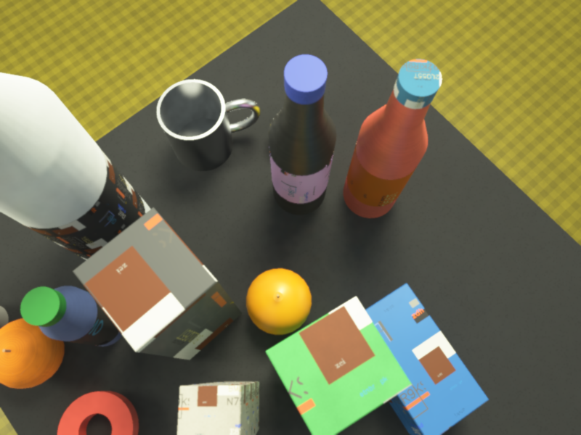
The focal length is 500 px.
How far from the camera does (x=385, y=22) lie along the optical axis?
156.1 centimetres

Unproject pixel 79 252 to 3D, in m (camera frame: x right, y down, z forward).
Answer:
(-0.200, 0.033, 0.470)

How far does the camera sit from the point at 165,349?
1.284 feet

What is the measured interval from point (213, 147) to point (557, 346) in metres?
0.41

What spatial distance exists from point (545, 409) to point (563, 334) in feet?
0.26

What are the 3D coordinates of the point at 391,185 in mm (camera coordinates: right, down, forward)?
(94, -29, 463)

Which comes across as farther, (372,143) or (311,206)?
(311,206)

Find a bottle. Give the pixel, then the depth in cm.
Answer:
(302, 138), 40.2 cm

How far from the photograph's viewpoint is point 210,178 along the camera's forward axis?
1.875 ft

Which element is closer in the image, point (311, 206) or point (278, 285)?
point (278, 285)

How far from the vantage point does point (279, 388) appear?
50.2 centimetres

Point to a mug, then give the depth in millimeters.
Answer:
(196, 118), 588 millimeters

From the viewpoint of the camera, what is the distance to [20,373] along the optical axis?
17.87 inches

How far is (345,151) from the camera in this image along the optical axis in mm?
582

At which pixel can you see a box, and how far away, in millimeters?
(157, 290), 343 millimeters

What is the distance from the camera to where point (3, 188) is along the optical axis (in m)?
0.32

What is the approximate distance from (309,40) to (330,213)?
0.23 meters

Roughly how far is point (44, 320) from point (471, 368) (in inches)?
15.85

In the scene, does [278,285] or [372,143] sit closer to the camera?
[372,143]

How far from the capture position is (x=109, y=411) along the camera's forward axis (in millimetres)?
478
